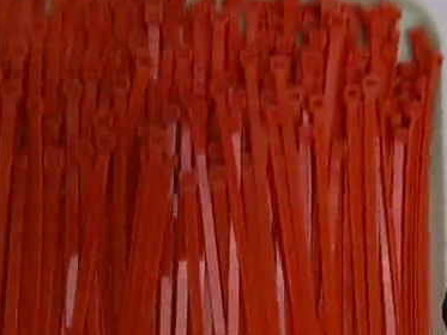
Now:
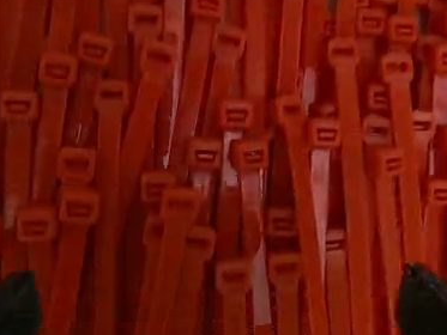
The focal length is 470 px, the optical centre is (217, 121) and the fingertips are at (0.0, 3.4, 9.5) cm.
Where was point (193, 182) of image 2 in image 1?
[166, 127]
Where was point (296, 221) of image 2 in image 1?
[223, 148]
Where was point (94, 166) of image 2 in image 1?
[112, 120]
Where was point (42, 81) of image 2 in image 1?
[84, 77]
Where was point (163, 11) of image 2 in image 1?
[147, 38]
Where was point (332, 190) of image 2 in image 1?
[243, 132]
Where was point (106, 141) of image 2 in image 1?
[118, 108]
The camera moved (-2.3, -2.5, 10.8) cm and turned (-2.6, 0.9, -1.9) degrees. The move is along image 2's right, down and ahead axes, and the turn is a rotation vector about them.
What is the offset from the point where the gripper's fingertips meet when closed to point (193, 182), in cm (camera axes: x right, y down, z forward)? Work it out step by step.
In image 1: (166, 127)
Lens distortion: small
With the camera's turn undone = (166, 127) rotated by (2.6, -0.9, 1.9) degrees = (159, 104)
Parallax in y = 104 - 182 = -78 px
Pixels from centre = 104 - 121 = -17 px
Depth = (focal length * move down - pixels from centre * move ahead) / parallax = (470 * (-2.5) - (-17) * 10.8) / (-78) = (-1175 - (-183.6)) / (-78) = -991.4 / (-78) = 12.7 cm
Right of the camera = (x - centre x) * depth / focal length = (193 - 217) * 12.7 / 470 = -0.6 cm
Down from the camera = (y - centre y) * depth / focal length = (182 - 121) * 12.7 / 470 = 1.6 cm
Offset = (right, down, depth) - fingertips = (-0.6, 1.6, 12.7) - (0.0, 3.4, 9.5) = (-0.6, -1.8, 3.2) cm
Between the fingers? no
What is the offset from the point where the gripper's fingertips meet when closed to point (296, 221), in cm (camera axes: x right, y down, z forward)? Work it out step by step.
In image 1: (223, 148)
Lens distortion: small
With the camera's turn undone = (223, 148) rotated by (2.6, -0.9, 1.9) degrees = (215, 127)
Parallax in y = 127 - 221 = -94 px
Pixels from centre = 127 - 121 = 6 px
Depth = (focal length * move down - pixels from centre * move ahead) / parallax = (470 * (-2.5) - 6 * 10.8) / (-94) = (-1175 - 64.8) / (-94) = -1239.8 / (-94) = 13.2 cm
Right of the camera = (x - centre x) * depth / focal length = (296 - 217) * 13.2 / 470 = 2.2 cm
Down from the camera = (y - centre y) * depth / focal length = (221 - 121) * 13.2 / 470 = 2.8 cm
Offset = (right, down, depth) - fingertips = (2.2, 2.8, 13.2) - (0.0, 3.4, 9.5) = (2.2, -0.6, 3.7) cm
Between the fingers? no
